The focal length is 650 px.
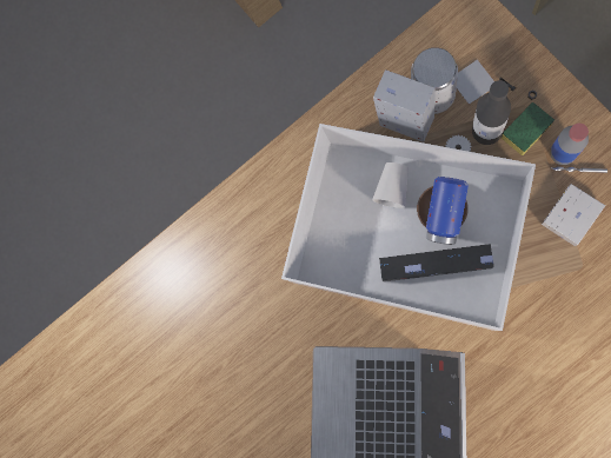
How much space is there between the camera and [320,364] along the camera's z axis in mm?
1265

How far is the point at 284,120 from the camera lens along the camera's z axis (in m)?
2.34

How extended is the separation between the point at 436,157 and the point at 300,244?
1.021ft

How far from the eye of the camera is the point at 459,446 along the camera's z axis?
40.80 inches

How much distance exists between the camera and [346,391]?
4.095 feet

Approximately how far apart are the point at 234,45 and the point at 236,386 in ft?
4.93

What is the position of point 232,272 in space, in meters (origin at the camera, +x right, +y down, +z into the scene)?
(-0.149, 0.089, 1.338)

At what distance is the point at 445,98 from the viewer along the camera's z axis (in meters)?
1.23

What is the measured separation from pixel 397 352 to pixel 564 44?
1474mm

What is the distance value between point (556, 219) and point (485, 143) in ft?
0.66

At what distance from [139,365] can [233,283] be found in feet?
0.84

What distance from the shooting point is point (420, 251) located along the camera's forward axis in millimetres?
1270

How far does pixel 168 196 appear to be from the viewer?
93.67 inches

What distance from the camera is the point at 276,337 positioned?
1302 millimetres

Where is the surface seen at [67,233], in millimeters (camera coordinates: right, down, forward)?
(-875, 17, 2431)

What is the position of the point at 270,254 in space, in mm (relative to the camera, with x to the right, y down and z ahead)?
(-72, 53, 1329)

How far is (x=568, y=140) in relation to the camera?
1140 mm

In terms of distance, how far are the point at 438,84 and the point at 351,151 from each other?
237 millimetres
